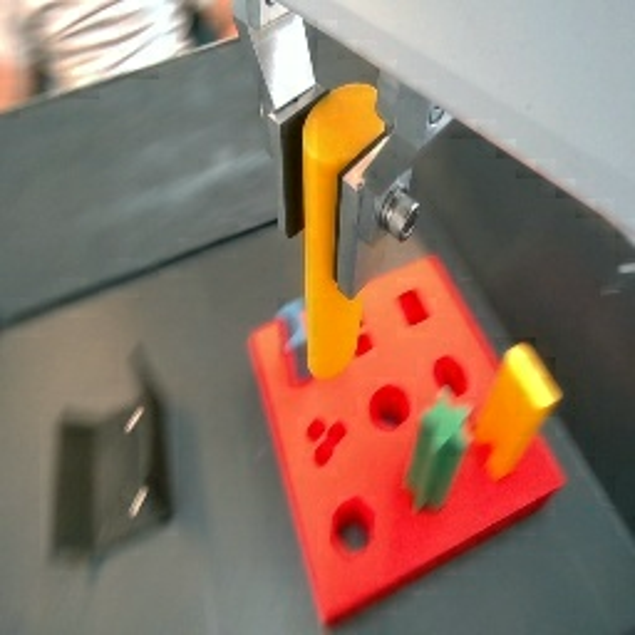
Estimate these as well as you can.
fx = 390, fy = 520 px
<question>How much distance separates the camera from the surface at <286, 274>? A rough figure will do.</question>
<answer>55 cm</answer>
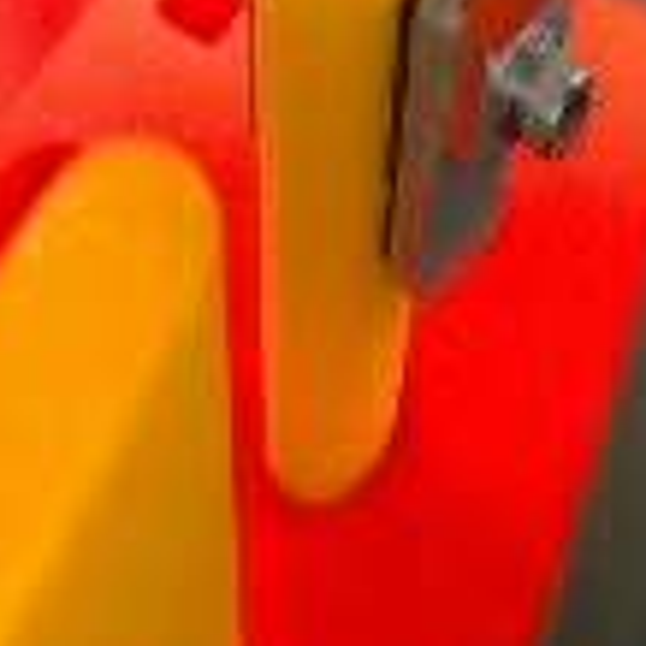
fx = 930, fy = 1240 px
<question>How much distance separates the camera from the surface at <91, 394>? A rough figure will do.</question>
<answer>7 cm</answer>
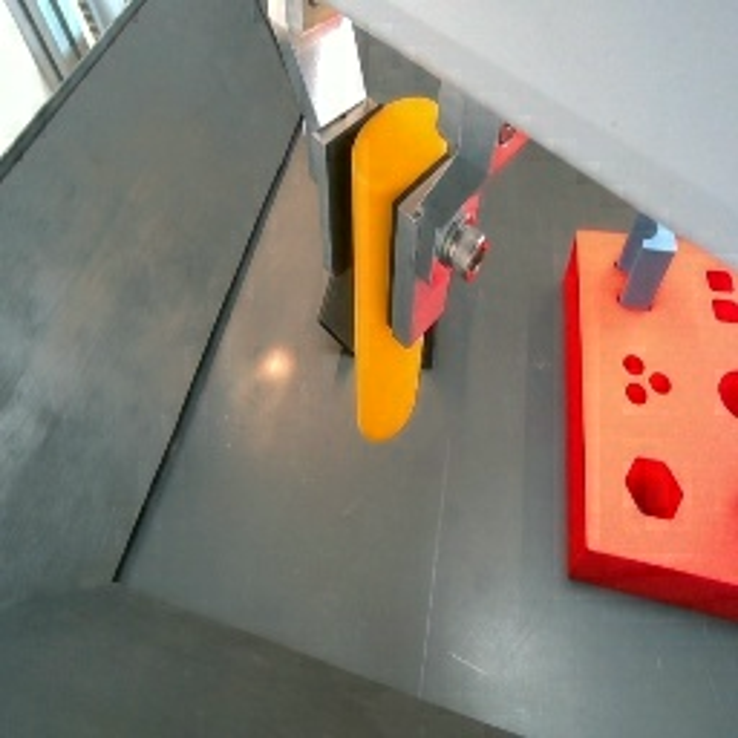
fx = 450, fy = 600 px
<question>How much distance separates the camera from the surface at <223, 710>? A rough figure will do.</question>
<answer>27 cm</answer>
